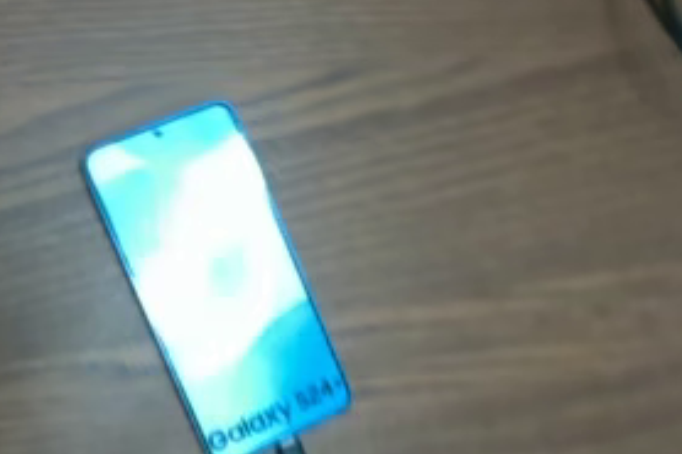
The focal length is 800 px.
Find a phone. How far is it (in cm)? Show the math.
Location: (180, 187)
Opposite edges: (154, 125), (283, 438)
Size in the image = √((283 − 154)² + (438 − 125)²) = 339 px
True size ≈ 15.6 cm
Distance = focal length × true size ÷ size in the image = 800 × 15.6 ÷ 339 = 36.8 cm
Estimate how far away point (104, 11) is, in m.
0.367
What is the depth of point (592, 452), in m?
0.426
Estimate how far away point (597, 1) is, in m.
0.428
